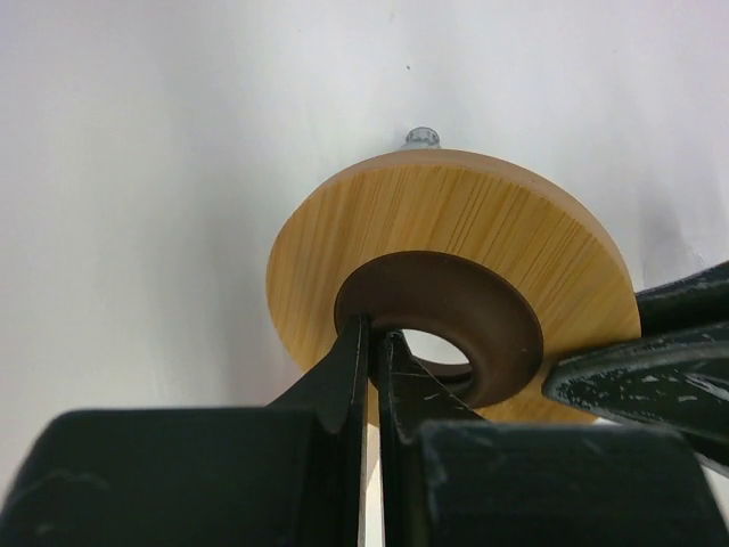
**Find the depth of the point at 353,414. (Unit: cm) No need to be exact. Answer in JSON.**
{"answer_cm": 7}

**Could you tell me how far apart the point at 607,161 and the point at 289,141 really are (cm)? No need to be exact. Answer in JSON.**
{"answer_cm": 34}

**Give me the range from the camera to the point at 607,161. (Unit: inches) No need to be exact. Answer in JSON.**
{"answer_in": 19}

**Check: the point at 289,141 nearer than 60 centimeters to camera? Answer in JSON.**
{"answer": true}

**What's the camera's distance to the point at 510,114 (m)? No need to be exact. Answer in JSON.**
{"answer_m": 0.46}

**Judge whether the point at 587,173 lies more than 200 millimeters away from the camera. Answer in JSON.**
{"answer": true}

